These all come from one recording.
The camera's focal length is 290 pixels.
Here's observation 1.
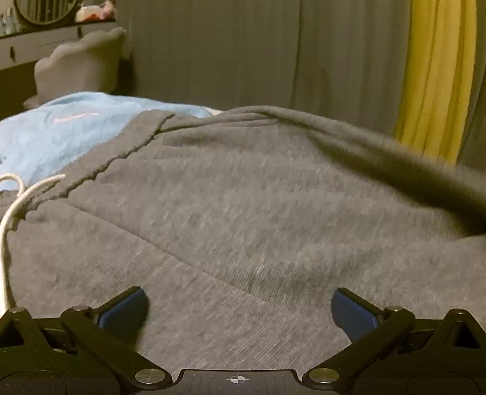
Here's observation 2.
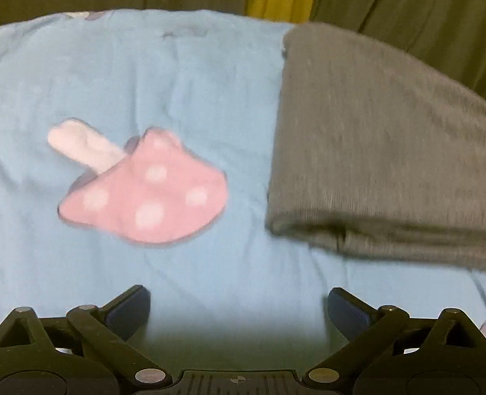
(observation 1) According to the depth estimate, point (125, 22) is 48.4 inches from the camera.
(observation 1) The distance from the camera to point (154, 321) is 4.6 inches.
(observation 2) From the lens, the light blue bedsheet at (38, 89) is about 9.8 inches away.
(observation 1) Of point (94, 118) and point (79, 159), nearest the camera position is point (79, 159).
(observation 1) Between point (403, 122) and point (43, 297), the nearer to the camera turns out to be point (43, 297).
